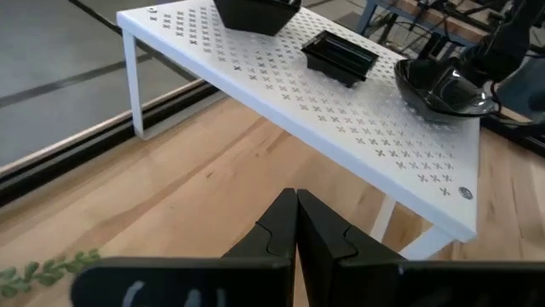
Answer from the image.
Q1. I'm checking: the spot at pixel <255, 128> further than 20 centimetres from the camera? Answer yes or no.
A1. Yes

Q2. How far from the camera would you say the spot at pixel <427, 140> is? Measure in cm. Number only.
A2. 21.9

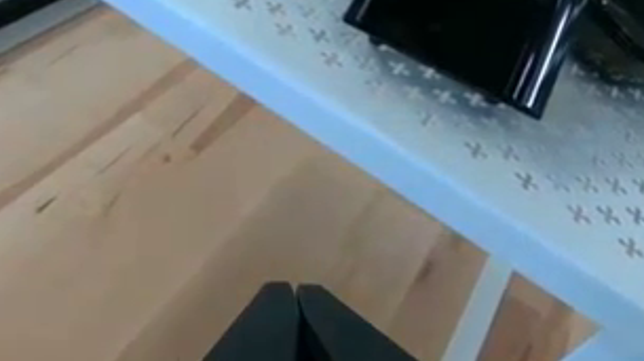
Q3. I'm checking: the spot at pixel <212, 294> further than 80 centimetres from the camera? Answer yes or no.
A3. No

Q4. How far from the camera would you say the spot at pixel <642, 39> is? Measure in cm. Number only.
A4. 22.7

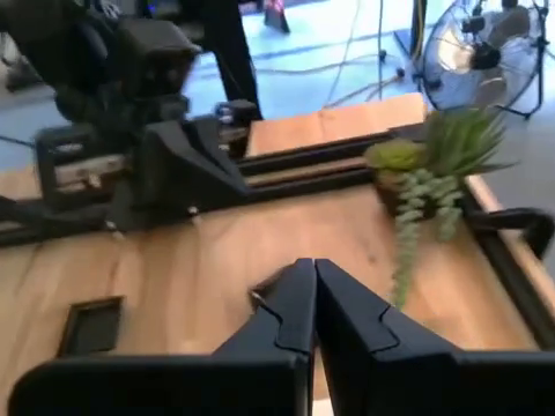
Q5. I'm checking: the spot at pixel <224, 235> further than 20 centimetres from the camera? Answer yes or no.
A5. Yes

Q6. How far from the camera would you say the spot at pixel <365, 61> is? Measure in cm. Number only.
A6. 263.1

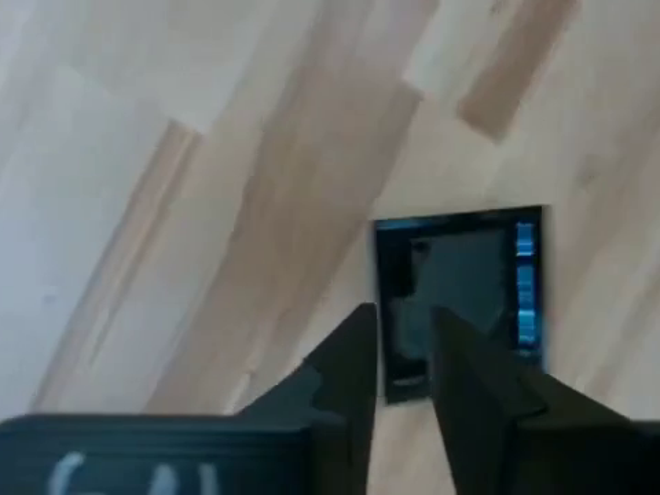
Q7. I'm checking: the spot at pixel <418, 402> further than 8 centimetres from the camera? Answer yes or no.
A7. Yes

Q8. How far from the camera would you say the spot at pixel <378, 222> is? Measure in cm. Number only.
A8. 15.1

